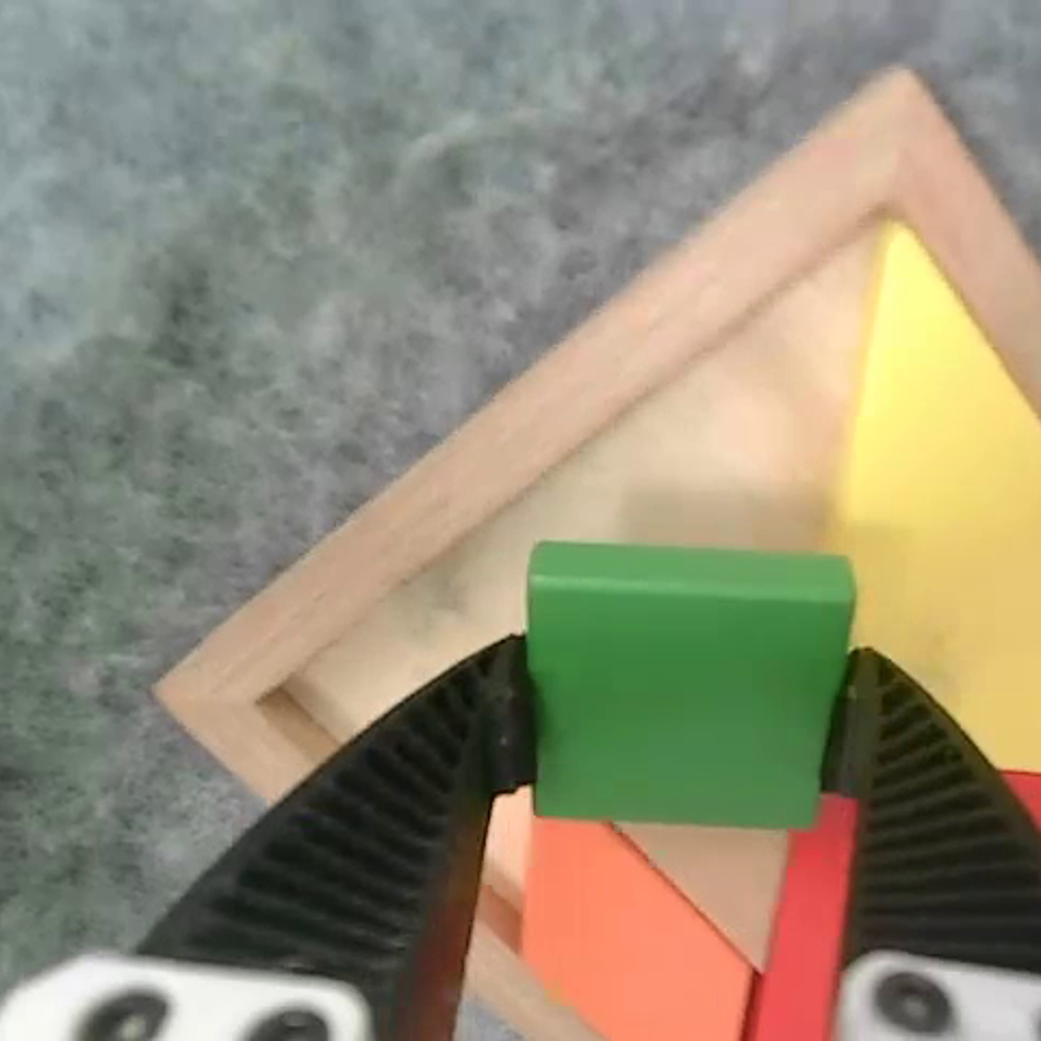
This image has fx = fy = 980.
Which way would a fan aimed from the green square at the yellow triangle push the air, left or right as seen by the camera? -> Right.
Making a two-panel strip of the yellow triangle and the green square arranged as they are in the photo, which panel goes on the left, the yellow triangle or the green square? -> The green square.
Would the part of the wooden tray near (x=684, y=421) survive a crop that discards the right half of the image? -> No.
